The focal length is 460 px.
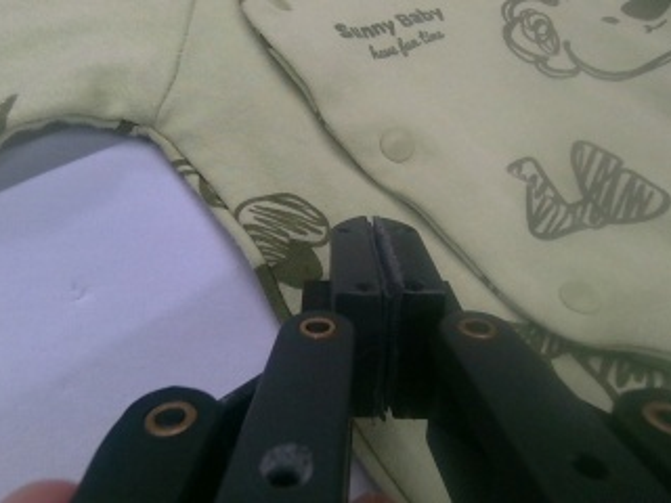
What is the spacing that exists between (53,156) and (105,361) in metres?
0.055

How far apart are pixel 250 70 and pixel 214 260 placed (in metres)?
0.060

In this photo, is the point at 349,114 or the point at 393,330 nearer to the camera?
the point at 393,330

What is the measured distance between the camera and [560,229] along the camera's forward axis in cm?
12.8

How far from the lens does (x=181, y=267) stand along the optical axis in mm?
104

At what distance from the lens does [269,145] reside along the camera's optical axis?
121 millimetres

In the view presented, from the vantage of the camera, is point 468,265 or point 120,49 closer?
point 468,265

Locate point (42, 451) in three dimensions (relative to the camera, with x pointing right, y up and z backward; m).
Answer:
(-0.054, -0.037, -0.082)

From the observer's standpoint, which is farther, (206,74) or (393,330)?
(206,74)

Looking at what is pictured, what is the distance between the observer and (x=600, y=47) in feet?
0.576

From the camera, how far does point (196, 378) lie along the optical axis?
0.307 ft

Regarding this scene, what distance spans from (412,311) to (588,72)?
141 millimetres

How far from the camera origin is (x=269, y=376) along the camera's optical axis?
0.201 ft

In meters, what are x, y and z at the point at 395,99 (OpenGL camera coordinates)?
(0.018, 0.046, -0.140)

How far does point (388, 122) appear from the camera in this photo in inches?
5.29

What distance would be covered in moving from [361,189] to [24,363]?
0.280 ft

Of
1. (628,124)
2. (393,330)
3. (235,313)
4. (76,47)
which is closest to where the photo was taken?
(393,330)

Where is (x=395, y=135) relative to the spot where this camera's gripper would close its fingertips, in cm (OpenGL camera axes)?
(1.1, 4.1, -1.9)

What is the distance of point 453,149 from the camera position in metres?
0.134

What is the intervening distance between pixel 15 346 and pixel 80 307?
0.014m

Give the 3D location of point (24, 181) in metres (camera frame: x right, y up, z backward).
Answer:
(-0.075, 0.017, -0.106)

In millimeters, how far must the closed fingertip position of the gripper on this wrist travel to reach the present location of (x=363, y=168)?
32

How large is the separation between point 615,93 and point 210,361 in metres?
0.162

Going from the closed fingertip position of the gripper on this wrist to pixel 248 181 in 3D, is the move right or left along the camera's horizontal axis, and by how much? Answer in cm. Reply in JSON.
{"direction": "left", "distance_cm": 2.8}

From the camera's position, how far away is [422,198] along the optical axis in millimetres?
122

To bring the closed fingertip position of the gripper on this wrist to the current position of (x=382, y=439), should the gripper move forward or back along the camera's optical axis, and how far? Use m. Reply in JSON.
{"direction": "back", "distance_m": 0.031}

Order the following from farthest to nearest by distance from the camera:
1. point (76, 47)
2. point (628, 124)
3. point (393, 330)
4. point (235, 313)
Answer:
point (628, 124), point (76, 47), point (235, 313), point (393, 330)
